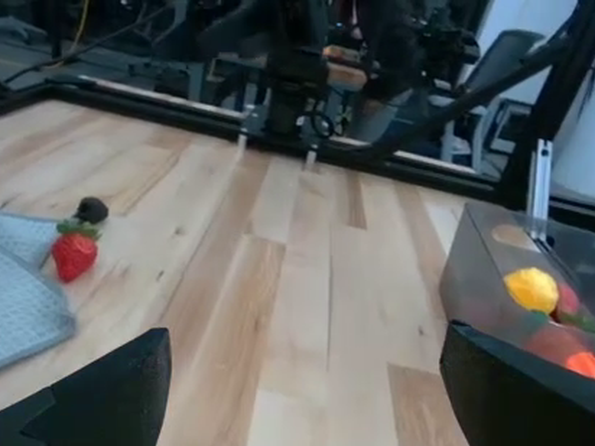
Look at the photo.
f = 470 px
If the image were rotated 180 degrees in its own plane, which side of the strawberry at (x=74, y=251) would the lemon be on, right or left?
Left.
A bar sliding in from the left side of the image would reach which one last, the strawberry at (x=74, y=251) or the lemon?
The lemon.
